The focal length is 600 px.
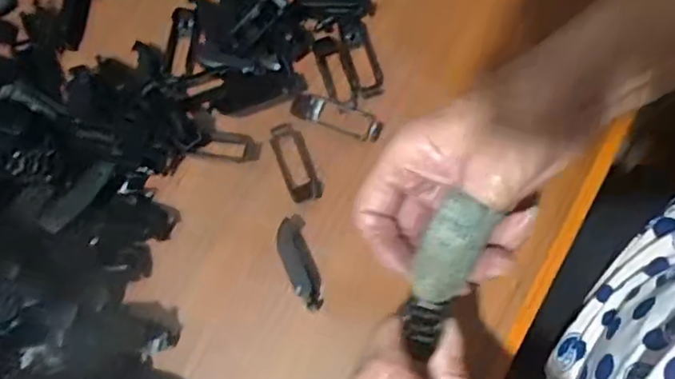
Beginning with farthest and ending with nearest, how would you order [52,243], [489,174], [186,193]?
[186,193] > [52,243] > [489,174]

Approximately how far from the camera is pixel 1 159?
352mm

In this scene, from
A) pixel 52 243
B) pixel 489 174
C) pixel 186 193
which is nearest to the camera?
pixel 489 174

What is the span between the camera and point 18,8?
1.443 ft

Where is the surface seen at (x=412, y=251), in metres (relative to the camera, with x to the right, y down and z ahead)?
(0.035, 0.029, 0.279)

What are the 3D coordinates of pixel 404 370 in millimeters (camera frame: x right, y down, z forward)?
(26, 69, 229)

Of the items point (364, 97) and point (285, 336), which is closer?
point (285, 336)

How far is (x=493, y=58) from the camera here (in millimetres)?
388

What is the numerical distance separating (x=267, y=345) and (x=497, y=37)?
0.795 feet

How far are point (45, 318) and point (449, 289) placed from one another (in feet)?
0.726

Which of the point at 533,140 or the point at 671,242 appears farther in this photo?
the point at 671,242

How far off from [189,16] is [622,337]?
34.4 cm

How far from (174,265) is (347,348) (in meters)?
0.118

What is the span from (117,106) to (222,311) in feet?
0.468

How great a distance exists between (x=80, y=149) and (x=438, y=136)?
0.226 metres

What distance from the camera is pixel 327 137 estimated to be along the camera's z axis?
0.382m

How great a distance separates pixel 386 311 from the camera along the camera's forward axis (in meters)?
0.339

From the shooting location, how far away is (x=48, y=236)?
0.337 m

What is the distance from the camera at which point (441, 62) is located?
391 millimetres

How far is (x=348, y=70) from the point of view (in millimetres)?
396

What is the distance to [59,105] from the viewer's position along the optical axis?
1.297 ft

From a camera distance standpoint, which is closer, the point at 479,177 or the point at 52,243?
the point at 479,177

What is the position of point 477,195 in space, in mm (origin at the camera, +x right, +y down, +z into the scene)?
(58, 2, 249)
